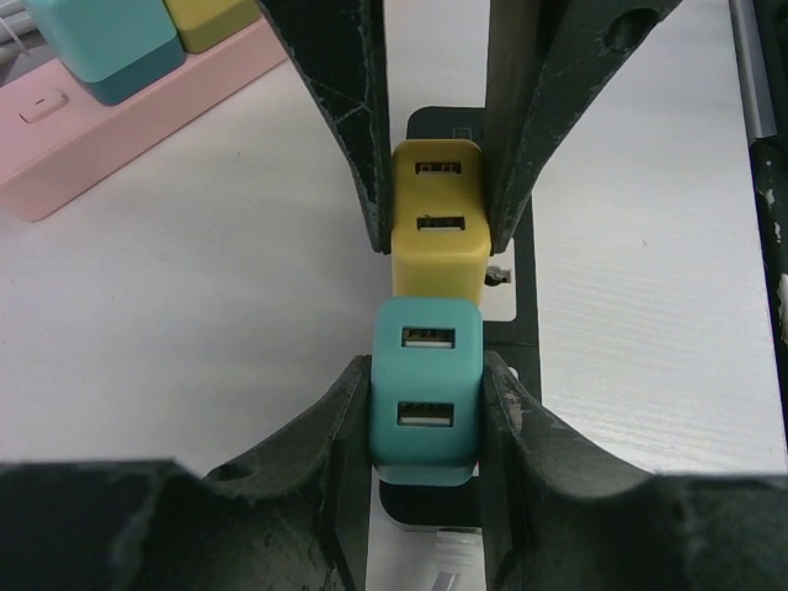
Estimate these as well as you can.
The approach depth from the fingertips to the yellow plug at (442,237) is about eighteen millimetres.
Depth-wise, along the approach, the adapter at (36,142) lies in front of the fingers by ninety-seven millimetres.
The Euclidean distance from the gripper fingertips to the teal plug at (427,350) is twenty-eight millimetres.
